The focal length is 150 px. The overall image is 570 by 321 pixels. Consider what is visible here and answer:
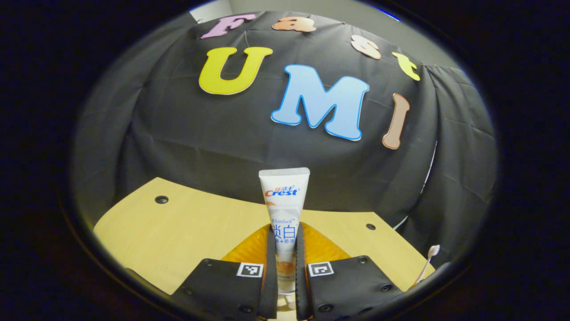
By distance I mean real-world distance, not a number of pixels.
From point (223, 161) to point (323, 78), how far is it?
557 mm

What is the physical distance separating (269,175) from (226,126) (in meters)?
0.487

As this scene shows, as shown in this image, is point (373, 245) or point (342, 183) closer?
point (373, 245)

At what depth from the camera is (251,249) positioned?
8.8cm

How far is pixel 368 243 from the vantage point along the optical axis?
1.363 feet

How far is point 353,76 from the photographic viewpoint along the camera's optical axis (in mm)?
462

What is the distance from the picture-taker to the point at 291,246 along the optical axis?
108mm

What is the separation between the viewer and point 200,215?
0.401 metres

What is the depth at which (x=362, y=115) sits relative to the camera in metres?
0.521

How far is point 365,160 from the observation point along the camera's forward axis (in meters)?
0.590

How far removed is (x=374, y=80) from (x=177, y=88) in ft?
2.992

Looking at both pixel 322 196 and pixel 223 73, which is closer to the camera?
pixel 223 73

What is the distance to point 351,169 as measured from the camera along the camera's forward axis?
59.0 cm

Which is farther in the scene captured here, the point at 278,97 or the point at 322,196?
the point at 322,196

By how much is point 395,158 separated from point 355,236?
457 mm

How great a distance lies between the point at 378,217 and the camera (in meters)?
0.640

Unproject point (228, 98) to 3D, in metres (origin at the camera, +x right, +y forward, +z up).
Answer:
(-0.215, 0.462, 0.281)

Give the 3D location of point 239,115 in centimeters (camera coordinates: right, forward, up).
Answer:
(-16.9, 48.8, 20.7)

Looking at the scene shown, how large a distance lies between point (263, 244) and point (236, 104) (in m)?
0.527

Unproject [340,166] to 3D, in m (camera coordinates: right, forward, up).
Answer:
(0.242, 0.583, -0.016)

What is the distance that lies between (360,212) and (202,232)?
0.754m
